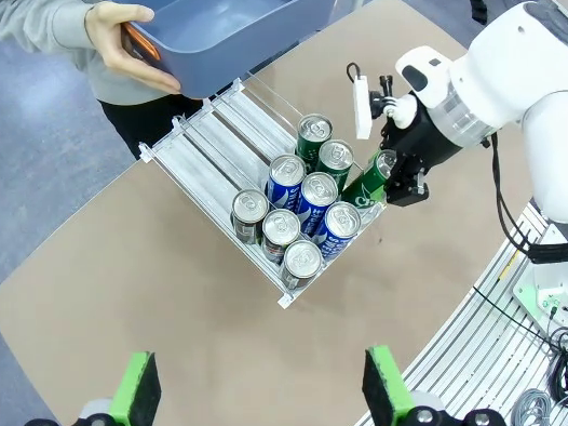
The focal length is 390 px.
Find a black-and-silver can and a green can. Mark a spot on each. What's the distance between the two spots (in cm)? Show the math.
Black-and-silver can: pixel (249, 205), depth ~ 53.9 cm
Green can: pixel (364, 191), depth ~ 55.6 cm
Offset across the image ~ 16.9 cm
Depth offset = 55.6 - 53.9 = 1.7 cm
Straight-line distance = sqrt(offset across the image**2 + depth offset**2) = sqrt(16.9**2 + 1.7**2) = 17.0 cm
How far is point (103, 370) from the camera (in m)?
0.582
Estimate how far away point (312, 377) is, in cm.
59.1
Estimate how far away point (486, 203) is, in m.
0.687
